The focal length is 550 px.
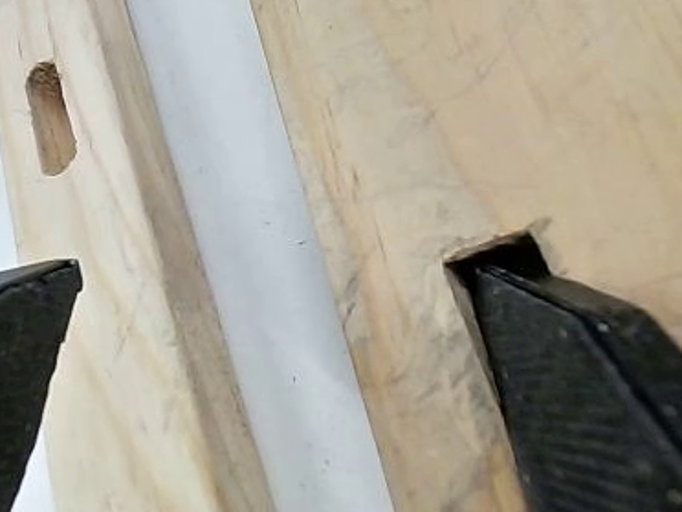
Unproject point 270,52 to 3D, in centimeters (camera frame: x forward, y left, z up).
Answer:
(12.0, 1.6, 4.5)

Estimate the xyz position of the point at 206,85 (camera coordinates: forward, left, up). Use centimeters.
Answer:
(15.3, 3.8, 4.8)

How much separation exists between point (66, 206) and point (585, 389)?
11.8 centimetres

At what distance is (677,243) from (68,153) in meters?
0.136

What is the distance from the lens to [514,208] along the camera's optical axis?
0.099 m

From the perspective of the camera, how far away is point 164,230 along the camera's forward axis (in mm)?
128

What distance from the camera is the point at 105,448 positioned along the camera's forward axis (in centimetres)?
11.3

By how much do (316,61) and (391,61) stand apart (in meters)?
0.015

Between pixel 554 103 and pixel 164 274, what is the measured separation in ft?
0.277

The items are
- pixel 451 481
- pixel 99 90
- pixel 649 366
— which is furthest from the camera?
pixel 99 90

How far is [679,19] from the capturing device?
0.100 meters

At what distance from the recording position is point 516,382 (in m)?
0.079

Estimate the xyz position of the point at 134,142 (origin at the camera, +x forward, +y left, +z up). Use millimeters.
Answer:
(134, 51, 28)

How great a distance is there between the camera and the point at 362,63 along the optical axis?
0.364 ft

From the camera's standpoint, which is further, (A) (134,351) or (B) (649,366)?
(A) (134,351)

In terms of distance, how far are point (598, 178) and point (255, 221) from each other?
0.078 meters

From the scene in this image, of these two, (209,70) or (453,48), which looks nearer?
(453,48)

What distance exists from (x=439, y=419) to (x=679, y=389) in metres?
0.039

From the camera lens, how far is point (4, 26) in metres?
0.153

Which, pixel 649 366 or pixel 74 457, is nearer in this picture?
pixel 649 366

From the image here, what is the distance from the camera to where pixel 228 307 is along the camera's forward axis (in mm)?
137

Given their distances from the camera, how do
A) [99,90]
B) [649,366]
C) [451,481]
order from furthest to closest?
[99,90] > [451,481] > [649,366]

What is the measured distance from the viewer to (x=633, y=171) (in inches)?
3.82
